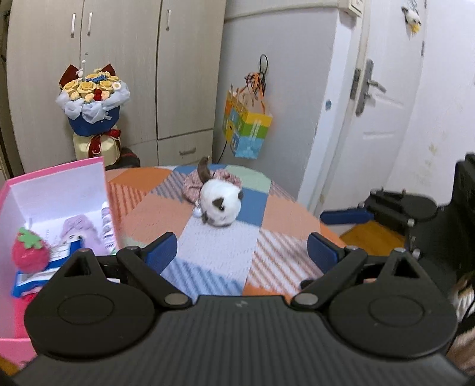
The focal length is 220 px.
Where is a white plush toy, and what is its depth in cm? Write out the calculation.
Location: (220, 197)
Edges: (200, 192), (240, 189)
Size in the image = √((240 - 200)² + (192 - 189)²) = 40 px
Physical size ≈ 6.9 cm
Depth = focal length · physical size / size in the image = 220 · 6.9 / 40 = 38.0 cm
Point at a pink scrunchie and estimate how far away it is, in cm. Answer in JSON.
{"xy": [192, 185], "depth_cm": 42.1}
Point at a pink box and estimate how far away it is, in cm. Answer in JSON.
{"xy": [61, 196], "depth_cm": 30.0}
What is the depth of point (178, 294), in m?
0.064
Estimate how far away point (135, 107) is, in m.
0.897
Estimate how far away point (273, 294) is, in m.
0.286
